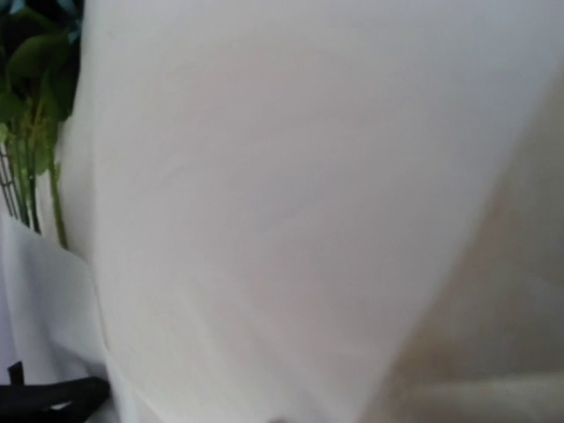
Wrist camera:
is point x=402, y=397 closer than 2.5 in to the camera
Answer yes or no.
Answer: No.
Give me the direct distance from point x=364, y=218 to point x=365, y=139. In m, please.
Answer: 0.017 m.
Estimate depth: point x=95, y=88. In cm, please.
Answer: 23.3 cm.
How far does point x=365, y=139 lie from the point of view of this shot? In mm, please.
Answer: 97 mm.
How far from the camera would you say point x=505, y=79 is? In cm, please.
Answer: 7.2 cm.
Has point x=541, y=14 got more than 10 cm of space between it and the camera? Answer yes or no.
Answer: No.
